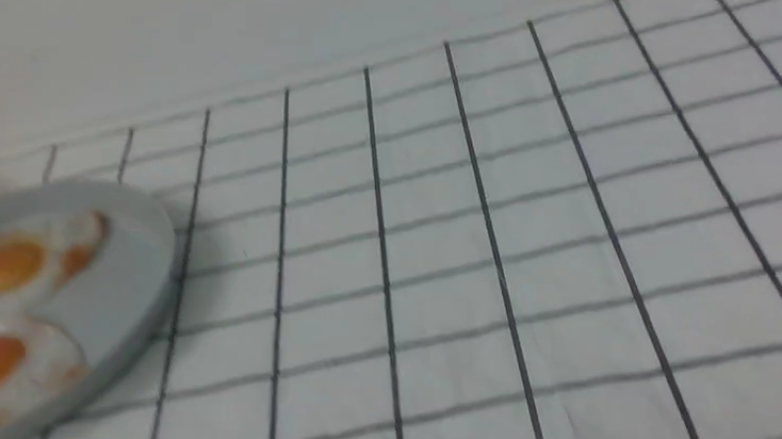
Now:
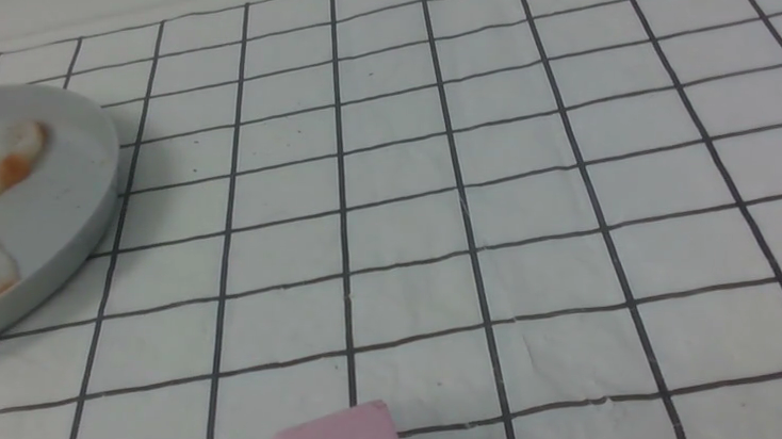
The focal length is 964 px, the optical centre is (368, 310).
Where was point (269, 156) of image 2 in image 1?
[314, 237]
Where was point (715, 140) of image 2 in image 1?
[741, 208]
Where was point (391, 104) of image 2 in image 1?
[428, 183]
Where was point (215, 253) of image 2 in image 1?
[267, 333]
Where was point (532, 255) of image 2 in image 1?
[568, 325]
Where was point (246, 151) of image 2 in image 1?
[292, 233]
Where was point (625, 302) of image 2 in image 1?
[661, 368]
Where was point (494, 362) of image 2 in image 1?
[536, 430]
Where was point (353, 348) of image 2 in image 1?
[400, 421]
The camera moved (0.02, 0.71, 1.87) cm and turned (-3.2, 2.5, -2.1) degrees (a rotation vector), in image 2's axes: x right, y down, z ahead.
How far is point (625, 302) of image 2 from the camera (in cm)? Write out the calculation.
In image 1: (661, 368)
Lens distortion: small
Corrected for the turn = (661, 368) rotated by (3.2, -2.5, 2.1) degrees = (614, 323)
Parallax in y = 323 − 302 = 21 px
Pixels from centre = 323 − 310 = 13 px
Depth = (focal length × move down − pixels from centre × move ahead) / parallax = (964 × 0.71 − 13 × 1.87) / 21 = (684.44 − 24.31) / 21 = 660.13 / 21 = 31.4 cm
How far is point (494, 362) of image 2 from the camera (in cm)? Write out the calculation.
In image 1: (536, 430)
Lens distortion: small
Corrected for the turn = (536, 430) rotated by (3.2, -2.5, 2.1) degrees = (489, 380)
Parallax in y = 380 − 362 = 18 px
Pixels from centre = 380 − 310 = 70 px
Depth = (focal length × move down − pixels from centre × move ahead) / parallax = (964 × 0.71 − 70 × 1.87) / 18 = (684.44 − 130.9) / 18 = 553.54 / 18 = 30.8 cm
